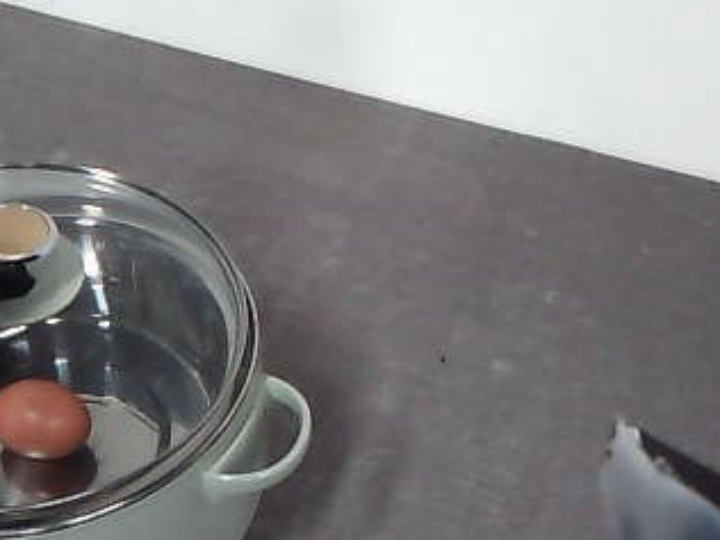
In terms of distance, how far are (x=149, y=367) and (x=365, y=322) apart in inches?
6.87

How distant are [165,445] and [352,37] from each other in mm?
450

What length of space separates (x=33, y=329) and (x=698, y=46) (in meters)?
0.544

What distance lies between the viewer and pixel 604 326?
752 mm

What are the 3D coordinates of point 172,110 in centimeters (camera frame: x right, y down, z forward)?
(-16.8, -14.3, 90.5)

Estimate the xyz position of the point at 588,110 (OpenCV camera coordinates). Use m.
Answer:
(0.193, -0.135, 0.884)

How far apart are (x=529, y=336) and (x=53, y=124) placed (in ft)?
1.463

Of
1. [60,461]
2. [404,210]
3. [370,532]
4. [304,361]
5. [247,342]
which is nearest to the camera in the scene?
[247,342]

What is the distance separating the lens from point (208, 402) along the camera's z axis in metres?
0.582

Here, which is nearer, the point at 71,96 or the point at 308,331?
the point at 308,331

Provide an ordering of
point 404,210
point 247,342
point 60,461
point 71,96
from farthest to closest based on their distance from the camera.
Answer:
point 71,96 → point 404,210 → point 60,461 → point 247,342

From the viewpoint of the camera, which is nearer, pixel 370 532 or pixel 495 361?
pixel 370 532

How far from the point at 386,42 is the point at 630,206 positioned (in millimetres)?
251

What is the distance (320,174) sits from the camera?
0.855 m

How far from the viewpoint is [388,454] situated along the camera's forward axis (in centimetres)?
65.6

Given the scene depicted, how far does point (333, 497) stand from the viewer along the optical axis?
0.629m

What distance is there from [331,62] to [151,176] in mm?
211

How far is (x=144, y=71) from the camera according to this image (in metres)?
0.949

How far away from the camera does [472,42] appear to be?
878 mm

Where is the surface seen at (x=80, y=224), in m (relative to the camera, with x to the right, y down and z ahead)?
(-0.161, -0.026, 0.582)

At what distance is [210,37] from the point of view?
963mm

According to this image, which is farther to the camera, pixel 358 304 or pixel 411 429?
pixel 358 304

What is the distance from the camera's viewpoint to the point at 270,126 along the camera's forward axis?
899mm
